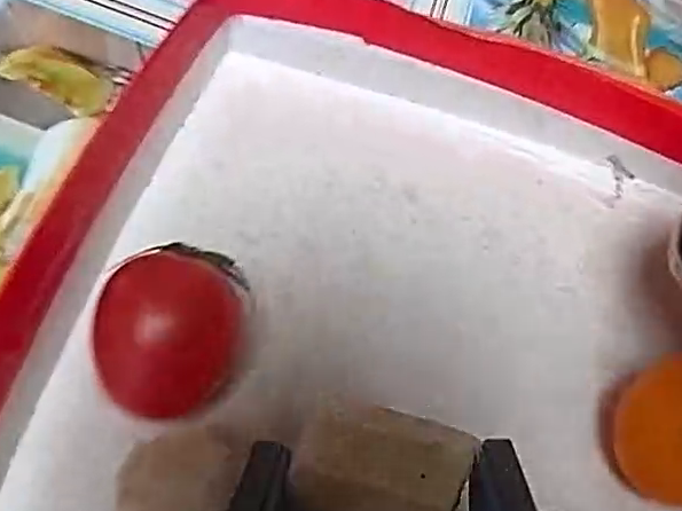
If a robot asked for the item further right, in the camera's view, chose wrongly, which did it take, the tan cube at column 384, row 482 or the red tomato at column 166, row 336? the red tomato
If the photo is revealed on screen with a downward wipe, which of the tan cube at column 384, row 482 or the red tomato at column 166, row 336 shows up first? the red tomato
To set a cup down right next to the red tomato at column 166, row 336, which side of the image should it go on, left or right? left
